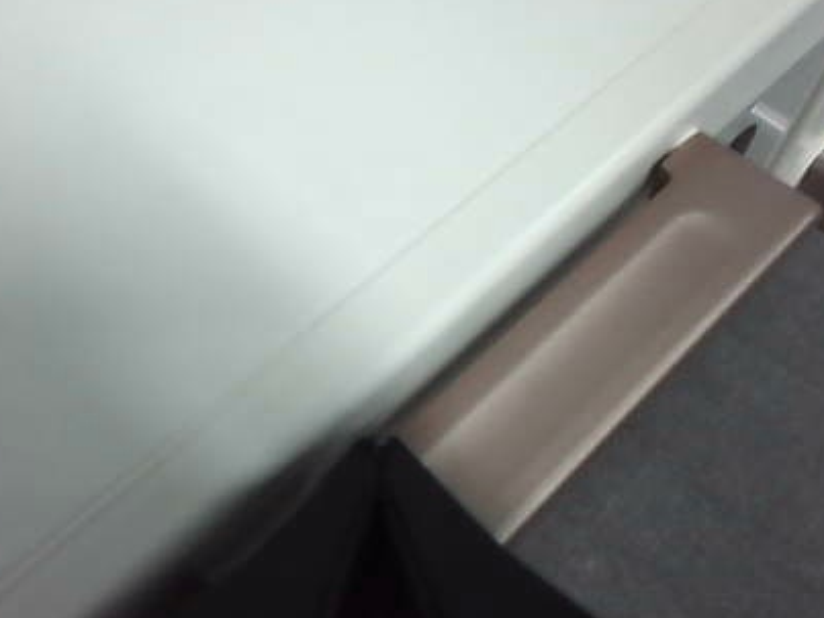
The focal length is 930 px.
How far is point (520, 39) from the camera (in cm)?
16.4
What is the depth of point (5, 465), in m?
0.124
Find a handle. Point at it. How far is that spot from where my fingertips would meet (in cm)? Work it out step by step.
Where the fingertips would meet: pixel (385, 506), depth ≈ 12.3 cm
Handle: pixel (506, 426), depth ≈ 14.3 cm
Ahead = object depth - fingertip depth = 14.3 - 12.3 = 2.0 cm
Right of the fingertips ≈ 1.9 cm
Down from the fingertips ≈ -0.8 cm
Total distance = sqrt(ahead^2 + right^2 + down^2) = sqrt(2.0^2 + 1.9^2 + (-0.8)^2) = 2.9 cm
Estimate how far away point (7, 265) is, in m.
0.140
